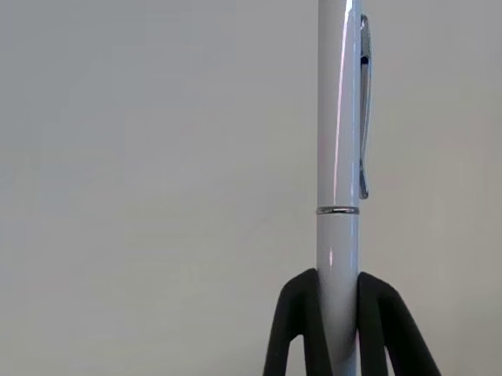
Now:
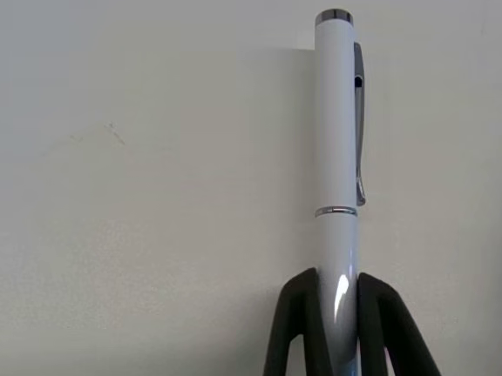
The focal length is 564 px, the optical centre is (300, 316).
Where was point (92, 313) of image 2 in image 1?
hidden
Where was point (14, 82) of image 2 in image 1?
[217, 190]
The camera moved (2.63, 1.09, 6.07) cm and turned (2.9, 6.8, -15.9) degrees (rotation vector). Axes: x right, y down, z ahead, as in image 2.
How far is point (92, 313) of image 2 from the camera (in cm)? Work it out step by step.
Same point in image 1: hidden, so can't triangulate
Estimated depth ≈ 12.4 cm
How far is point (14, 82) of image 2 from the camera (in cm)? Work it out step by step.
Same point in image 1: (217, 190)
Lens distortion: small
Corrected for the turn = (217, 190) rotated by (-2.9, -6.8, 15.9) degrees = (184, 190)
Disparity in x = 184 - 14 = 170 px
Pixels from centre = 184 - 300 = -116 px
Depth = (focal length · move right - pixels from centre · move ahead) / disparity = (564 · 2.63 - (-116) · 6.07) / 170 = (1483.32 - (-704.12)) / 170 = 2187.44 / 170 = 12.9 cm
